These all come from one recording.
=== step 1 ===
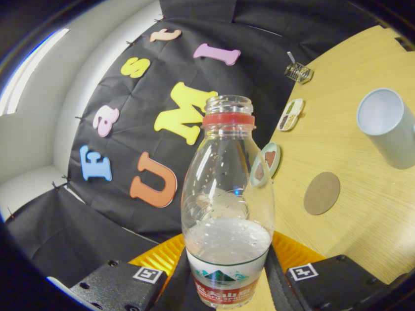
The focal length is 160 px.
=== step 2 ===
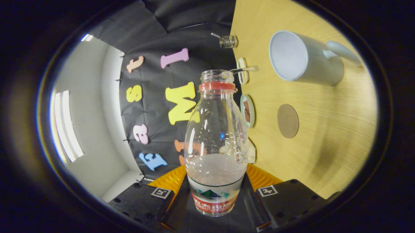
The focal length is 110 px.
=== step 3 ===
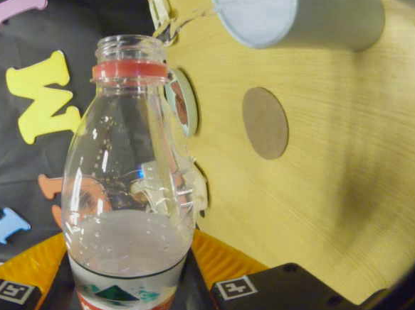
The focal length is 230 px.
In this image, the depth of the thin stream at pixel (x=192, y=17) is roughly 35.6 centimeters.
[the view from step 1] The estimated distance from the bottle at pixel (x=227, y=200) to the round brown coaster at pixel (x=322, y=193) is 27.0 centimeters.
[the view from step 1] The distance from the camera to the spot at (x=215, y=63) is 82.8 centimeters.
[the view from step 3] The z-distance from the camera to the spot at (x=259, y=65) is 24.3 centimeters.
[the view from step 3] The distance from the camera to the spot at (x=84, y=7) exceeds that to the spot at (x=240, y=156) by 20.1 centimeters.
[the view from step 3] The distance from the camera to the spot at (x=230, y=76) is 32.3 centimeters.
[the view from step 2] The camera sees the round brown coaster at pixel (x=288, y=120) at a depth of 22.4 centimeters.
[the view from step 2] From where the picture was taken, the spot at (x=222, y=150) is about 8.3 centimeters away.
